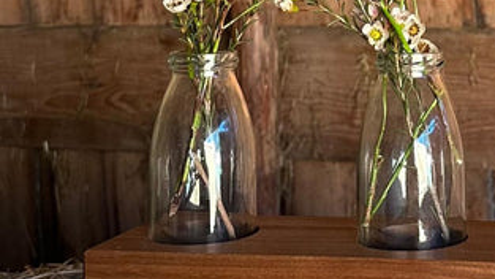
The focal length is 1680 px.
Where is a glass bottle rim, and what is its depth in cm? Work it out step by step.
Pixel: (201, 62)
Opposite edges: (168, 64), (238, 61)
Size in the image = √((238 − 168)² + (64 − 61)²) = 70 px
Actual size ≈ 4.0 cm
Distance = focal length × actual size / size in the image = 1680 × 4.0 / 70 = 96.0 cm
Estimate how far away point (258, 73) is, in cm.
117.5
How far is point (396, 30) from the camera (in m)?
0.94
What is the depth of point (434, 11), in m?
1.16
